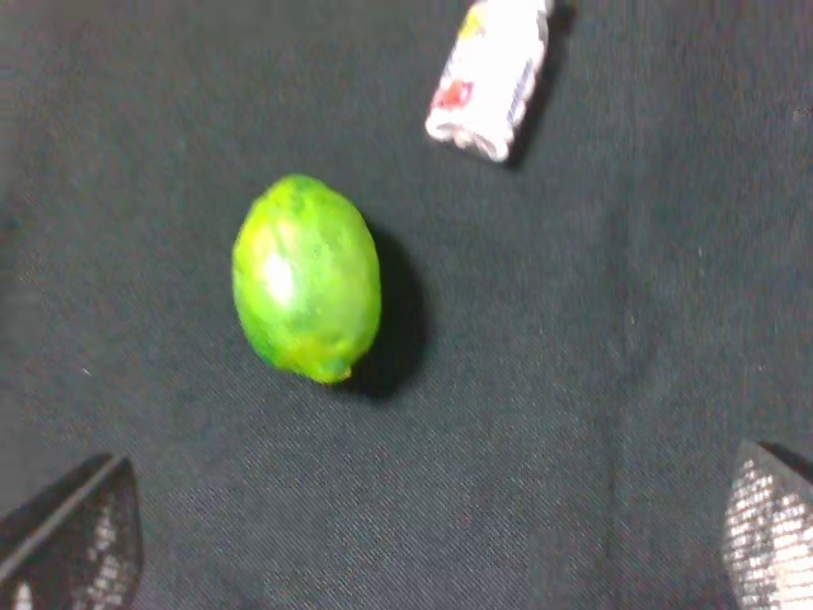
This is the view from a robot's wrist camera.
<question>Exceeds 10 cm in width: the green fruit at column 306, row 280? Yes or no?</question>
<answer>No</answer>
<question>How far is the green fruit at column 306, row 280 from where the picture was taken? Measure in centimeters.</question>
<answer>~31 cm</answer>
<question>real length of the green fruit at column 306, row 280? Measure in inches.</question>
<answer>~3 in</answer>
